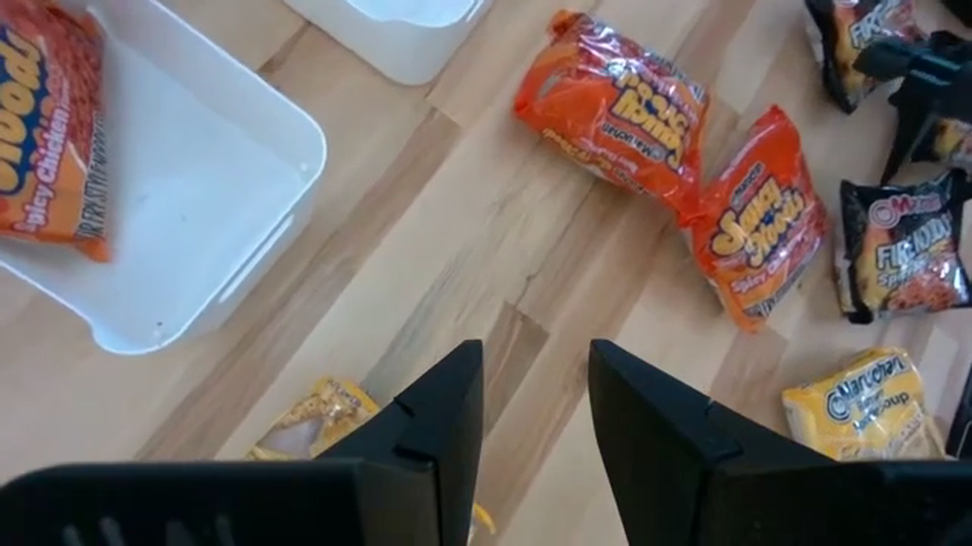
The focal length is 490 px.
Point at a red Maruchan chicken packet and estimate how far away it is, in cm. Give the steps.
Position in the image: (609, 100)
Edge pixels: (533, 62), (699, 155)
Size in the image = √((699 - 533)² + (155 - 62)²) = 190 px
Physical size ≈ 13.8 cm
Depth = focal length × physical size / size in the image = 490 × 13.8 / 190 = 35.6 cm
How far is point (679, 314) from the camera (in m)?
0.38
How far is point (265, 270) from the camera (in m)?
0.30
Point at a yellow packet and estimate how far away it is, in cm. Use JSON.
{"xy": [858, 419], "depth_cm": 36.0}
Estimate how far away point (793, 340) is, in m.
0.41
